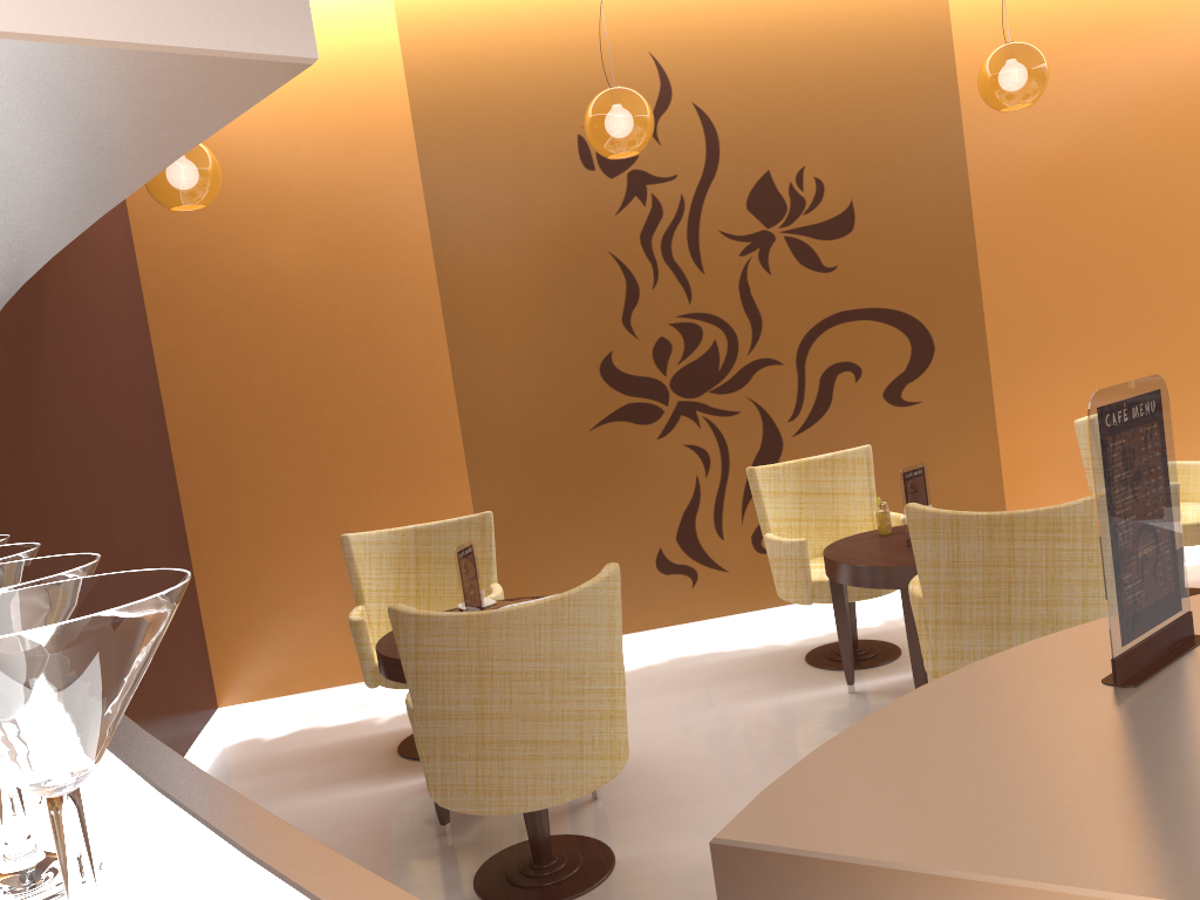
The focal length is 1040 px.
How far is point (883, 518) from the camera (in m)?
4.729
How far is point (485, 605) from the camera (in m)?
4.419
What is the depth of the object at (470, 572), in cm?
415.6
